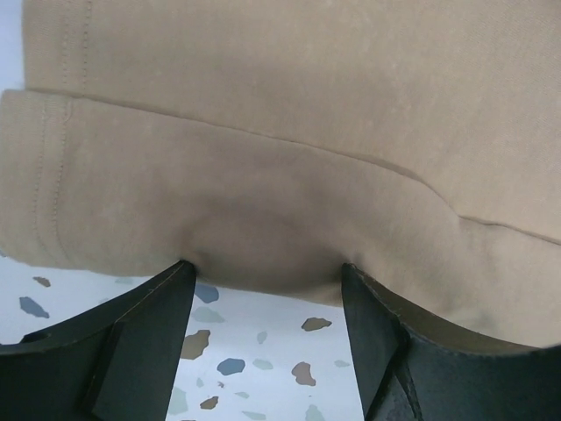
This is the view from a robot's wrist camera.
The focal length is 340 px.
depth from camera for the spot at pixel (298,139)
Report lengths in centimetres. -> About 14.1 cm.
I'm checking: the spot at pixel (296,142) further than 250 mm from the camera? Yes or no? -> No.
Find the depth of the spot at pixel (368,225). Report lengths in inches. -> About 5.8 in.
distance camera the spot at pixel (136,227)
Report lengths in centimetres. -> About 14.4 cm.
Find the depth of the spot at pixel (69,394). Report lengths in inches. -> About 2.4 in.
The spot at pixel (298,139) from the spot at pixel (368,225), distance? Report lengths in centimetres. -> About 4.8 cm.
